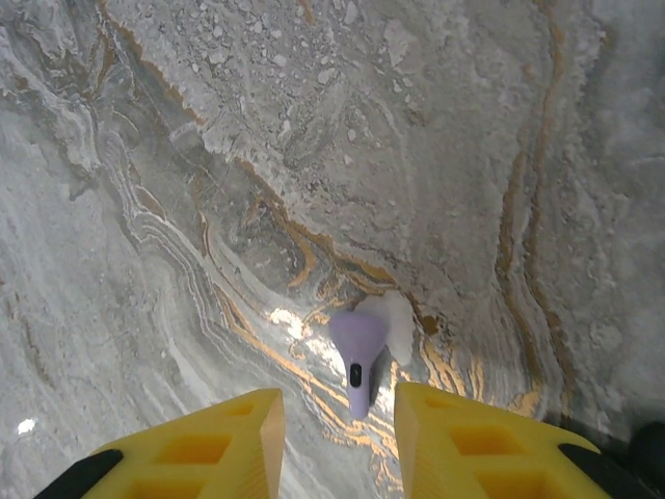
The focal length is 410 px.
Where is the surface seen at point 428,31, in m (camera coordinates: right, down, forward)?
(0.024, -0.055, 0.102)

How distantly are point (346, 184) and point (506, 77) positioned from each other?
0.048 meters

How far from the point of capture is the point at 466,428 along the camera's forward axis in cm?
7.1

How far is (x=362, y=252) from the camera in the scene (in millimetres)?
117

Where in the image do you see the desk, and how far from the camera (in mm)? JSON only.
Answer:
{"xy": [156, 156], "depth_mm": 142}

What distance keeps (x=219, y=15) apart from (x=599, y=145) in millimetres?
112

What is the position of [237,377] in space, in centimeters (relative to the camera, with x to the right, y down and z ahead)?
(-3.4, 4.5, 14.1)

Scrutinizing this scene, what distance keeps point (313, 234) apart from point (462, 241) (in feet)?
0.142

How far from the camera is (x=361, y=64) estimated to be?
0.110 meters

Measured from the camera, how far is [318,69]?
114 mm

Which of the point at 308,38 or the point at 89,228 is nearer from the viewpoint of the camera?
the point at 308,38

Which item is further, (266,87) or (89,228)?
(89,228)

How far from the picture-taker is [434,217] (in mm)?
108

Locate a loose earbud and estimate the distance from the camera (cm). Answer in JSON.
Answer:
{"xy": [358, 348], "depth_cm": 11.0}

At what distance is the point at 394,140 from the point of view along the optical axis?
0.357 ft

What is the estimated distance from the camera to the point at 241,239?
0.434ft

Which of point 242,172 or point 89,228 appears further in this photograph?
point 89,228

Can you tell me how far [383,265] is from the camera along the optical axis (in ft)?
0.376

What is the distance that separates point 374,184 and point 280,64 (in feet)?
0.150
